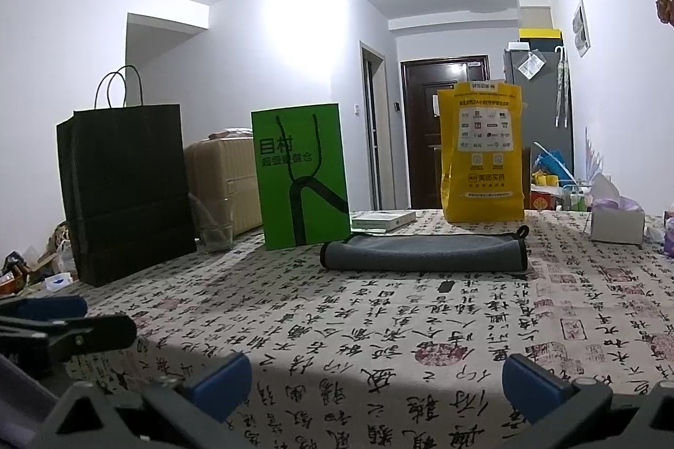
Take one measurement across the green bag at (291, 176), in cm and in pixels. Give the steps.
Actual span ≈ 16.6 cm
Edges: (258, 180), (344, 171)
Span in pixels = √((344 - 258)² + (180 - 171)²) = 86 px
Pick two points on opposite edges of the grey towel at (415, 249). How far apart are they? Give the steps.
Actual span ≈ 28.9 cm
Edges: (321, 249), (526, 249)
Span in pixels = 526 - 321 = 205 px
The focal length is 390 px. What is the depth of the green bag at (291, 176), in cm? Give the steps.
Distance from the camera = focal length × actual span / span in pixels = 390 × 16.6 / 86 = 75.3 cm
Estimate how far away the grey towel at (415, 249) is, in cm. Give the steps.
Distance from the camera = focal length × actual span / span in pixels = 390 × 28.9 / 205 = 55.0 cm
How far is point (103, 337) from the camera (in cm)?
16.4
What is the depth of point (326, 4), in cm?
281.7
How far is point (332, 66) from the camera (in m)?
3.020
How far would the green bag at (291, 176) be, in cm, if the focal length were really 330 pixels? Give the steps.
Distance from the camera = focal length × actual span / span in pixels = 330 × 16.6 / 86 = 63.7 cm
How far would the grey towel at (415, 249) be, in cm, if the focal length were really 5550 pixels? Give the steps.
Distance from the camera = focal length × actual span / span in pixels = 5550 × 28.9 / 205 = 782.4 cm
